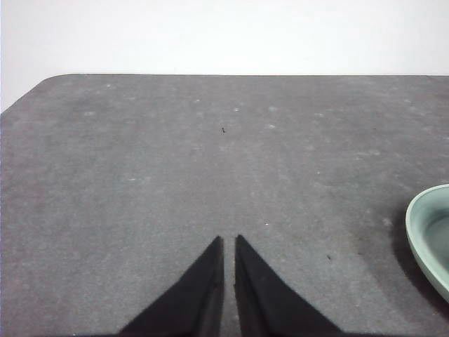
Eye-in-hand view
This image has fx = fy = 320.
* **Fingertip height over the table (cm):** 11.9
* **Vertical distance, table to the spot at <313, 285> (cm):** 0.0
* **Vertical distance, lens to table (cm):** 21.1
